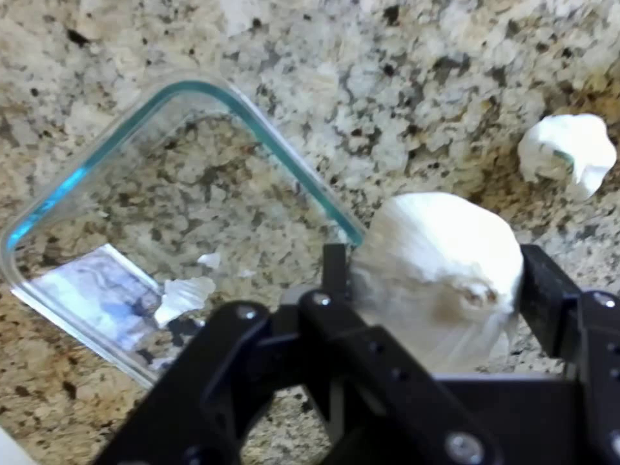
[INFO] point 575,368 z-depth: 0.098 meters
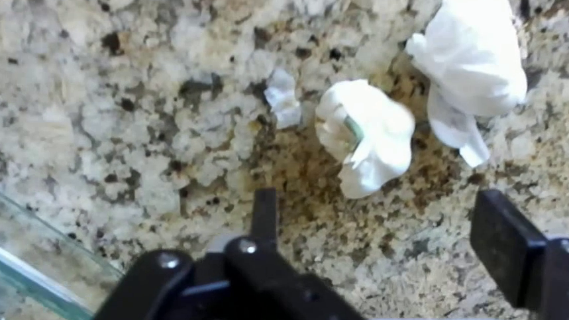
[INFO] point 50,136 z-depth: 0.236 meters
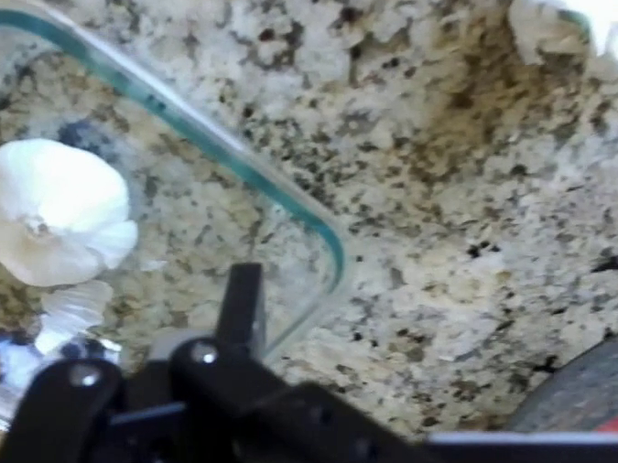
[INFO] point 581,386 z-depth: 0.276 meters
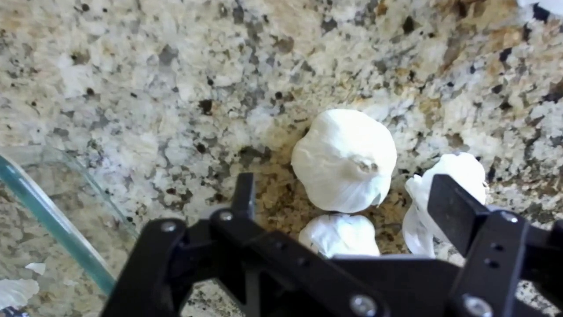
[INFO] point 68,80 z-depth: 0.200 meters
